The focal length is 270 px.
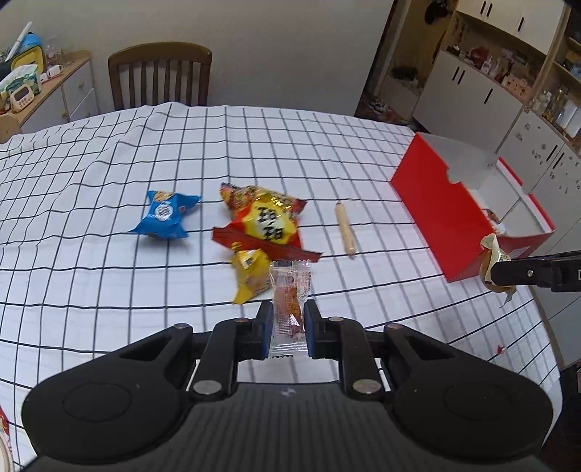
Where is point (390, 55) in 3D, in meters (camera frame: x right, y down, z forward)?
(1.119, -2.025, 2.275)

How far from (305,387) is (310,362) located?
0.192 m

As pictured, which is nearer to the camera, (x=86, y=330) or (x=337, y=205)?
(x=86, y=330)

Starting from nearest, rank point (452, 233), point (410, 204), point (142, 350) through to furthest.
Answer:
point (142, 350)
point (452, 233)
point (410, 204)

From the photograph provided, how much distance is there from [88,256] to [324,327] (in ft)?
0.926

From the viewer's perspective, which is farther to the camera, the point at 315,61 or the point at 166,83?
the point at 315,61

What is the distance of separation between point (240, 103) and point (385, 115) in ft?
6.228

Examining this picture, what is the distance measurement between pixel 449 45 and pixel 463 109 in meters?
0.696

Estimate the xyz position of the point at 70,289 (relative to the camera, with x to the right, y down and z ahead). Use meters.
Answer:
(-0.233, 0.051, 0.221)

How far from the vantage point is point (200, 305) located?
25.0 cm

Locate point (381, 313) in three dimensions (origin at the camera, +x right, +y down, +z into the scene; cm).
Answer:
(10.4, 7.8, 28.1)

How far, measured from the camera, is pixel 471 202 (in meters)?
0.278

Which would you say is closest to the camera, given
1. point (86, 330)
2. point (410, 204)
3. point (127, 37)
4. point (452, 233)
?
point (86, 330)

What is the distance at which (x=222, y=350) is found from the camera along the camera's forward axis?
0.077 m

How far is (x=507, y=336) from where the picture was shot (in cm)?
28.5

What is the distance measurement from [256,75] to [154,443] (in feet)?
4.095

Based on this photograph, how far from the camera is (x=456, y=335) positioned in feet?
0.906

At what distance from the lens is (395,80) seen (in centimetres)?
238.3

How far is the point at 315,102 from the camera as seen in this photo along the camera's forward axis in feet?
3.952

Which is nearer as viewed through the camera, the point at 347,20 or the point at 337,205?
the point at 337,205

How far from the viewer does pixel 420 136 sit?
13.82 inches

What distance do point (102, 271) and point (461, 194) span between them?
1.429ft

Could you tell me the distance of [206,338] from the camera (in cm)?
9.1
